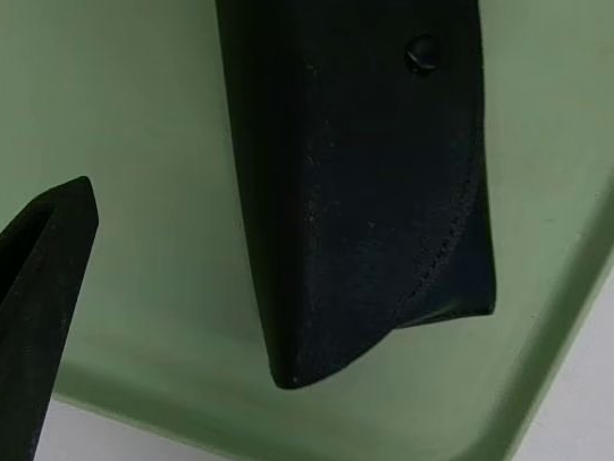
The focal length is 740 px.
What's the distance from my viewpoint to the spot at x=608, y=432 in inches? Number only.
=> 9.9
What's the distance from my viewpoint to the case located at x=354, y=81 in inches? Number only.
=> 7.3
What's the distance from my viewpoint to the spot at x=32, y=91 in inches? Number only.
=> 8.7
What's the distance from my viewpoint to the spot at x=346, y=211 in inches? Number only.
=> 7.6
